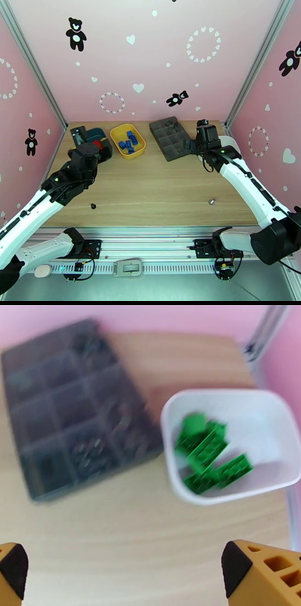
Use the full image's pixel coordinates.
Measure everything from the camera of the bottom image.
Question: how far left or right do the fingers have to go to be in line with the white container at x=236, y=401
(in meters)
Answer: The sideways correction needed to align the end effector with the white container at x=236, y=401 is 0.190 m to the right.

